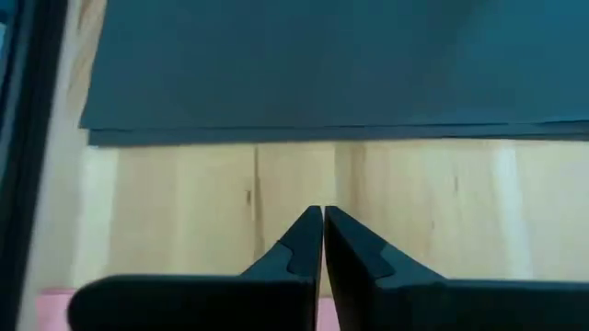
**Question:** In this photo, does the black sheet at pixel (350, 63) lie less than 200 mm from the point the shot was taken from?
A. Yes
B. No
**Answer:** A. Yes

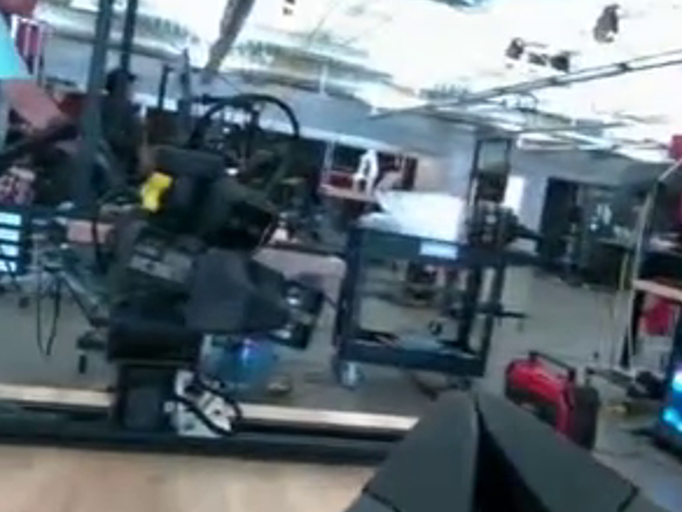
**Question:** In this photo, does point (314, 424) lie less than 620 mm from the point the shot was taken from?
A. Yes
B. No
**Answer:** B. No

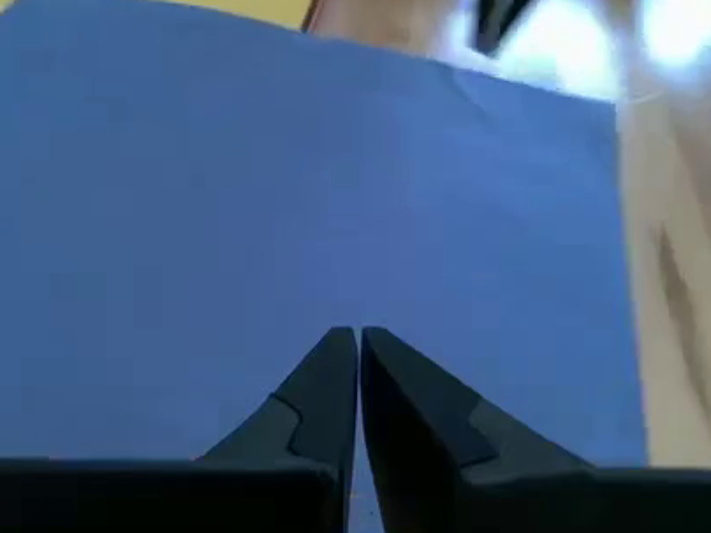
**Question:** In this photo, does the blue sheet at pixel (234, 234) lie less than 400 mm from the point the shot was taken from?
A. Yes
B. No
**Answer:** A. Yes

